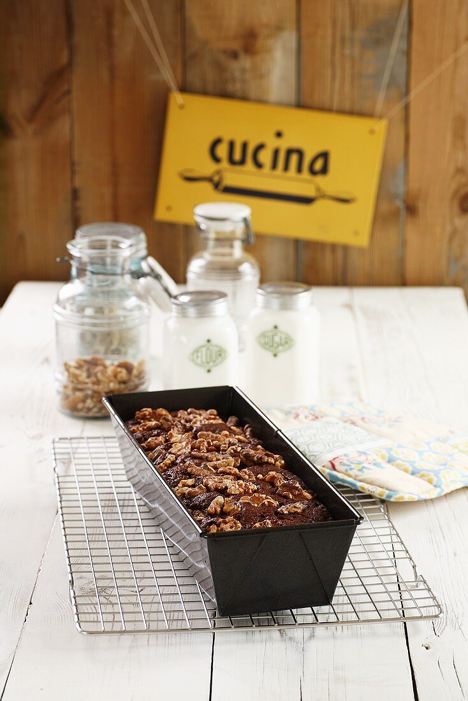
how long is the glass canister with metal clasp seen at 99,327 actually, not in the image
No need to be exact.
Roughly 18 cm.
How wide must the gripper open to fit around the walnut cake? No need to be exact.
About 9 cm across.
Between the black loaf tin and the glass canister with metal clasp seen at 99,327, what's closest to the camera?
That's the black loaf tin.
